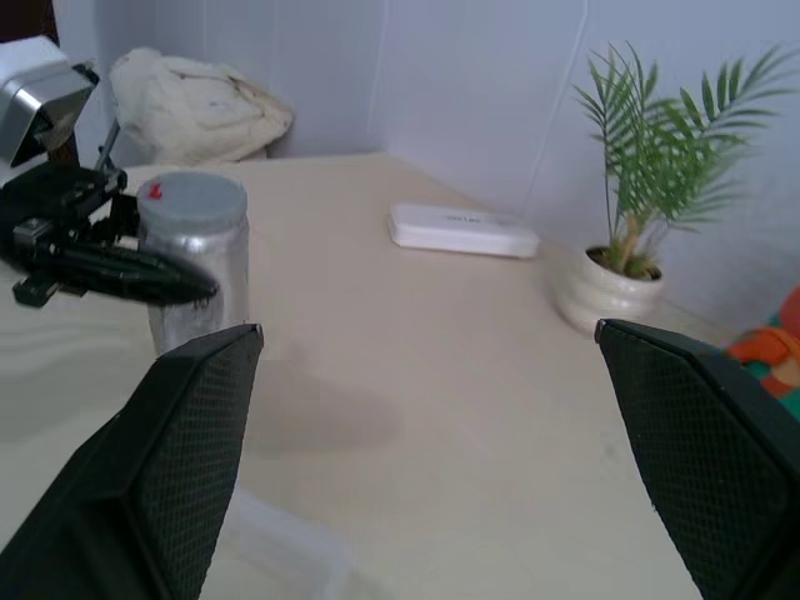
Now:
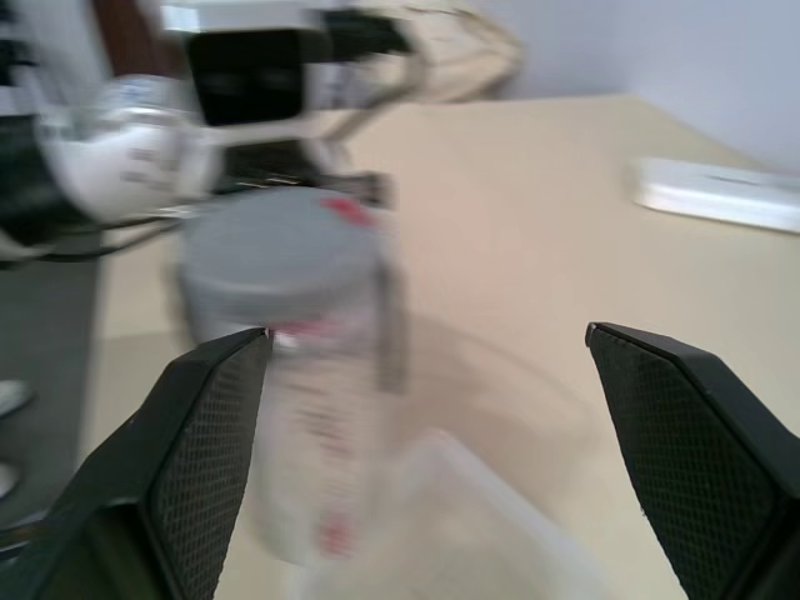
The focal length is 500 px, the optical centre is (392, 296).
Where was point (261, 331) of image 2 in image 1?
on the gripper
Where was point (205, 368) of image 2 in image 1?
on the gripper
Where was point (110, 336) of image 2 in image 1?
out of view
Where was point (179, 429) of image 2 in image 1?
on the gripper
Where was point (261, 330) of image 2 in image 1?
on the gripper
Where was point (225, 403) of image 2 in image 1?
on the gripper
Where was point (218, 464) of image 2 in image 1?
on the gripper
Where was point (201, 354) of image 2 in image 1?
on the gripper
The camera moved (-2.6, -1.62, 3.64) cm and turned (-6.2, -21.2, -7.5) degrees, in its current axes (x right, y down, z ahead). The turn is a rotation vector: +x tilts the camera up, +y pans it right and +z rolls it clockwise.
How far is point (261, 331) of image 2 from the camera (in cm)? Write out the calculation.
Same point in image 1: it moves with the camera, so can't triangulate
Depth by eye ≈ 9.9 cm
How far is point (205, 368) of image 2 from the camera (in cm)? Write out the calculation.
Same point in image 1: it moves with the camera, so can't triangulate
Depth by eye ≈ 7.6 cm
